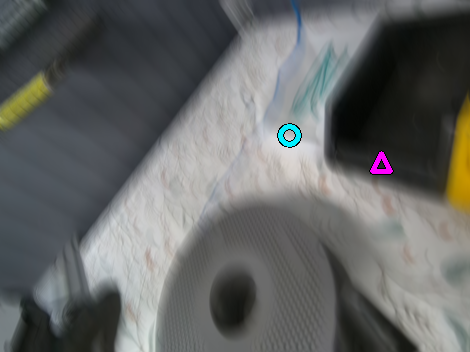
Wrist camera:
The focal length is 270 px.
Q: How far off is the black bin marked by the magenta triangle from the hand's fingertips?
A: ~0.241 m
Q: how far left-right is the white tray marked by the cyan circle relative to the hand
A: 0.084 m right
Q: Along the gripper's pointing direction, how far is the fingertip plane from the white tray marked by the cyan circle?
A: ~0.278 m
